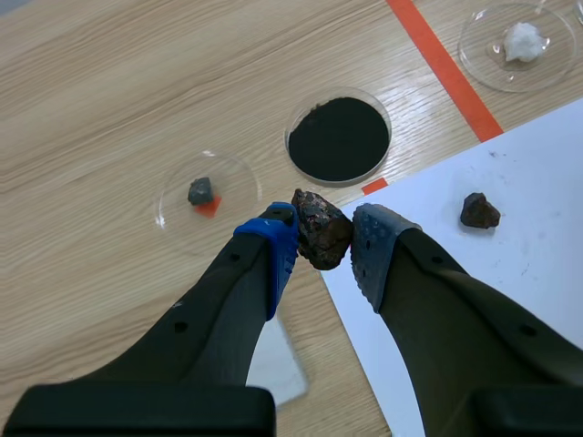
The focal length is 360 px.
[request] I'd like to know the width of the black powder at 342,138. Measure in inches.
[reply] 3.2
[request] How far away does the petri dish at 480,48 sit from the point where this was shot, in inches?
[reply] 12.1
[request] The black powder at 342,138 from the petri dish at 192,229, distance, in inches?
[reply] 5.8
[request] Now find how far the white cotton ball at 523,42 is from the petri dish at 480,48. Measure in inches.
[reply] 1.3
